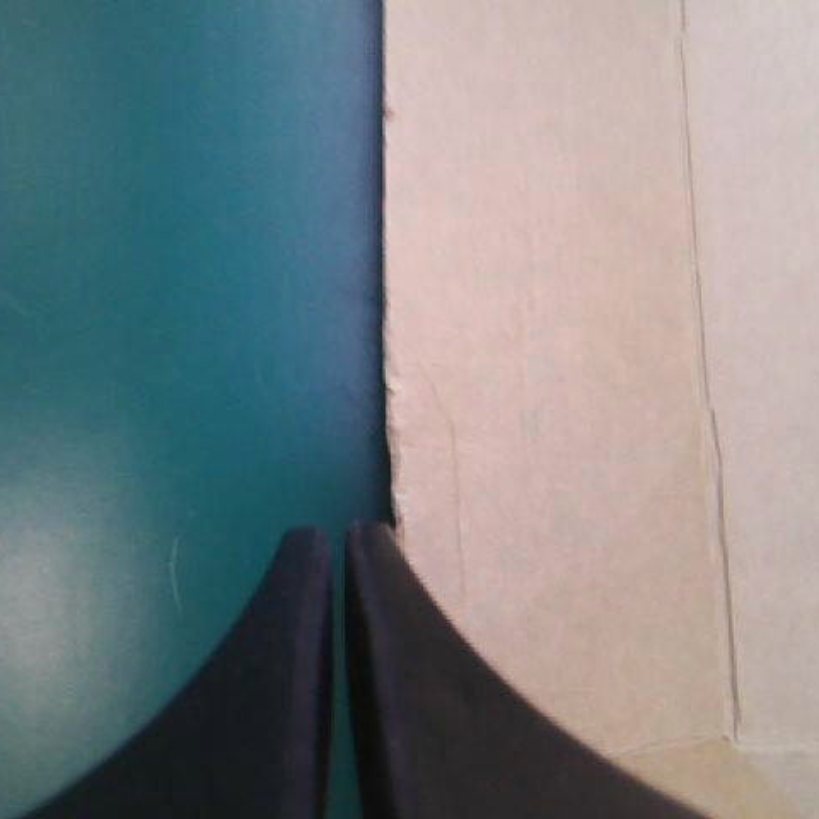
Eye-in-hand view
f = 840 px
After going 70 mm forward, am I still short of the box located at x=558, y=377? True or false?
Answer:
True.
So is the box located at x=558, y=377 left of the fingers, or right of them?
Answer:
Right.
